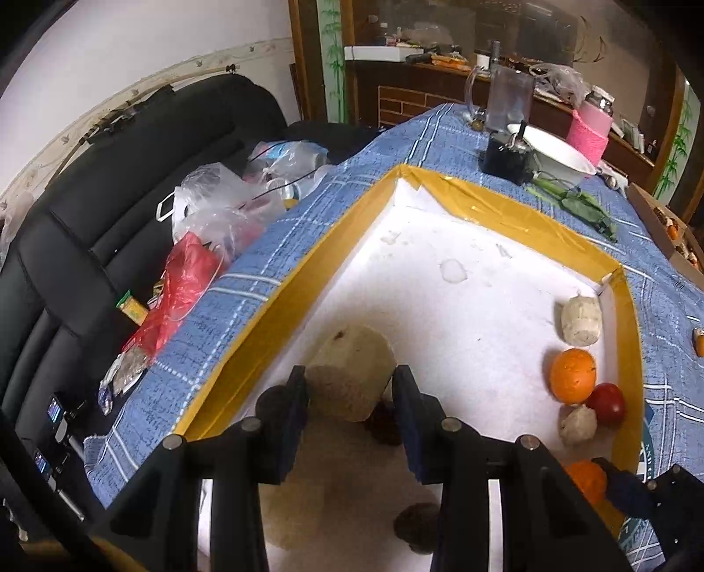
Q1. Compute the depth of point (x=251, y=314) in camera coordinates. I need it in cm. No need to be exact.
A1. 17 centimeters

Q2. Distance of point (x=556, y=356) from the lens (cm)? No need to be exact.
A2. 14 centimeters

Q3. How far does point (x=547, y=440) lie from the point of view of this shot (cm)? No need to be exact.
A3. 11 centimeters

